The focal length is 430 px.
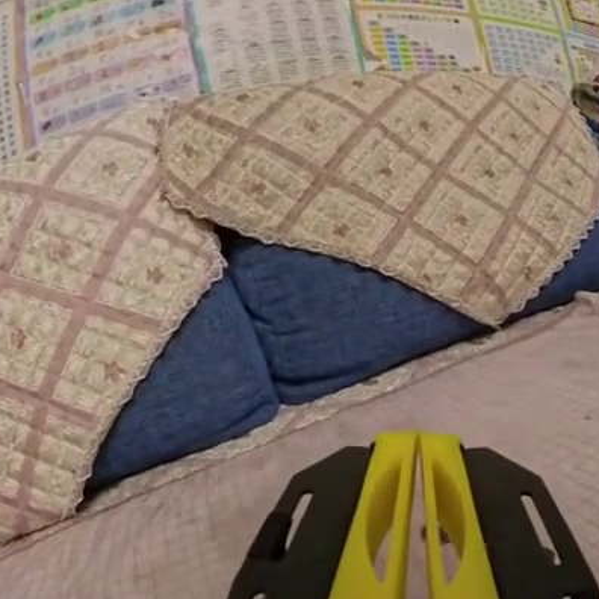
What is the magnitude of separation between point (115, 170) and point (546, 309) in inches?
35.63

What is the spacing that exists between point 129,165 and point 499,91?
854 mm

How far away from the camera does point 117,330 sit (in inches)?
26.49

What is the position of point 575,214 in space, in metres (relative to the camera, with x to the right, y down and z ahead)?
(0.619, -0.240, 0.872)

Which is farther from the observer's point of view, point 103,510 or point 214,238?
point 214,238

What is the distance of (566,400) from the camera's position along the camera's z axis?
477 mm

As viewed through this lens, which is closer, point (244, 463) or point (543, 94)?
point (244, 463)

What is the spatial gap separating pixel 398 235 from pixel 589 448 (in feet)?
1.70

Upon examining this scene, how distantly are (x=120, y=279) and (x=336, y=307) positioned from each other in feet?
1.22

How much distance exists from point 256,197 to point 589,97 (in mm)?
1131

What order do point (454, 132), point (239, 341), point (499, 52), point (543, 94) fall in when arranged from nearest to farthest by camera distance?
point (239, 341), point (454, 132), point (543, 94), point (499, 52)

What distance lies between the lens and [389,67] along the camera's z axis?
4.308ft

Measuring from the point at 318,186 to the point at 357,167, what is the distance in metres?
0.09

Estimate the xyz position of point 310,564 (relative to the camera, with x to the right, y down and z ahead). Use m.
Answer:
(0.000, 0.049, 0.070)

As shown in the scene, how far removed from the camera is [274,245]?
0.79m

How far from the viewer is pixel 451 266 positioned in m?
0.78

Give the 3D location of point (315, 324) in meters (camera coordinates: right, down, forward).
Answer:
(0.028, 0.043, 0.761)

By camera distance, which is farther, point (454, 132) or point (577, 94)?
point (577, 94)

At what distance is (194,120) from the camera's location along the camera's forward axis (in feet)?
2.89

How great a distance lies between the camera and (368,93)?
89.6 cm

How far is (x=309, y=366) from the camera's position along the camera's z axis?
29.97 inches

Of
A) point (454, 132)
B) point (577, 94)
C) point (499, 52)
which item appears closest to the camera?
point (454, 132)

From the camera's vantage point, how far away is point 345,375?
0.76 metres
